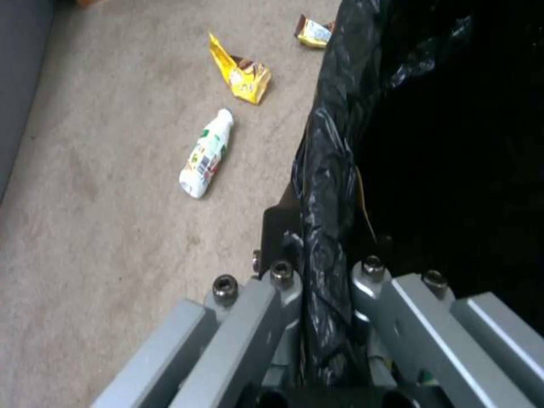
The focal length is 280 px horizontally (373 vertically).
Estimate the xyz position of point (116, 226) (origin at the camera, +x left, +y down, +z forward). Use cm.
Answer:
(29.7, 2.8, 53.0)

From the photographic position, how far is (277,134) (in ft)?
1.805

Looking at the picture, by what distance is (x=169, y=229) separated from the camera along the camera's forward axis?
50.5 cm

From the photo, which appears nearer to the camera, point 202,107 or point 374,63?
point 374,63

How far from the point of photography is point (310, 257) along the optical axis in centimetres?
10.4

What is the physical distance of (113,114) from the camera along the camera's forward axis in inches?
26.36

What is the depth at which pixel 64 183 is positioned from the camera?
60.4 cm

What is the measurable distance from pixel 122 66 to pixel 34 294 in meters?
0.471

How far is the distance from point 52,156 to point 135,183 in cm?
25.7

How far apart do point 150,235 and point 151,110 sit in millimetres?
257

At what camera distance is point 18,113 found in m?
0.695

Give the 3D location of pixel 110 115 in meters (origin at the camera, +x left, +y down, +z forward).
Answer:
(0.390, -0.165, 0.670)

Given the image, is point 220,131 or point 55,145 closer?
point 220,131

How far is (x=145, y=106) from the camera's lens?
0.657m

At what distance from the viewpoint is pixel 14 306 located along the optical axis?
1.644ft

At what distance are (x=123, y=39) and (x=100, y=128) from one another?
26.3 cm

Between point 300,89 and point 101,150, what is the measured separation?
45.3 centimetres

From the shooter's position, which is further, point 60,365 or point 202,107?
point 202,107

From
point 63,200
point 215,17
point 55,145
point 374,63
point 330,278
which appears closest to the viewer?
point 330,278

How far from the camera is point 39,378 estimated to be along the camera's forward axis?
1.437 ft

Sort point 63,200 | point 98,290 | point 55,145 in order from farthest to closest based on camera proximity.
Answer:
point 55,145 > point 63,200 > point 98,290

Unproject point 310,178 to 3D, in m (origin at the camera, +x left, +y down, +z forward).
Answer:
(-0.016, -0.008, 0.112)

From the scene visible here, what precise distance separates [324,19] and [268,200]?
1.278 ft
